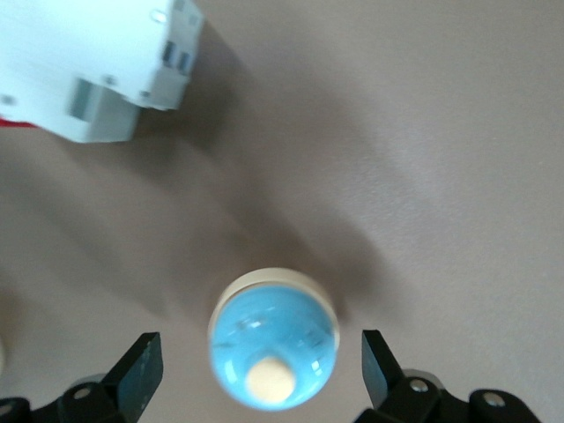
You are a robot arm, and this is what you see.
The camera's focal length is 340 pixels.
1. Where in the image can you see a blue bell?
[274, 350]
2. Tell me the distance from the viewpoint to point [180, 89].
Approx. 15.1 cm
